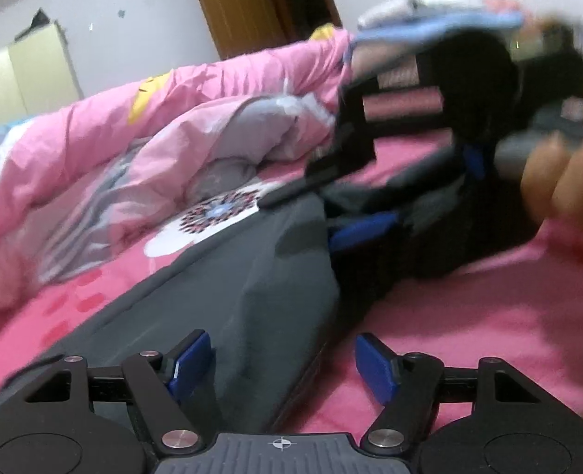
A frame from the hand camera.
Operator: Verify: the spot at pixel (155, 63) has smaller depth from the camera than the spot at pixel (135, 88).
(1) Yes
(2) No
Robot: (2)
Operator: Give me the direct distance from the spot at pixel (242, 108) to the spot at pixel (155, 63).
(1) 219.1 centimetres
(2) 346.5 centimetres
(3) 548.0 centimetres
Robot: (1)
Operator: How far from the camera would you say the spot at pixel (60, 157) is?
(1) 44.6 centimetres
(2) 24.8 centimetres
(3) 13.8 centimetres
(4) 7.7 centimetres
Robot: (1)
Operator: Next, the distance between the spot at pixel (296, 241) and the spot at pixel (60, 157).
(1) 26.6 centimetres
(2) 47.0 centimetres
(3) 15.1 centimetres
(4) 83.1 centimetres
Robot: (2)
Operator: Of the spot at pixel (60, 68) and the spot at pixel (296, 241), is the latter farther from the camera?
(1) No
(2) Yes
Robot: (1)
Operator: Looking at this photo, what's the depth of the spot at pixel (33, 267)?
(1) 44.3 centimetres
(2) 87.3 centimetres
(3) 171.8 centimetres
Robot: (1)
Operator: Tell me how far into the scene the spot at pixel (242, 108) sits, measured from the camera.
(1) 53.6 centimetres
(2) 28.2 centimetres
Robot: (1)
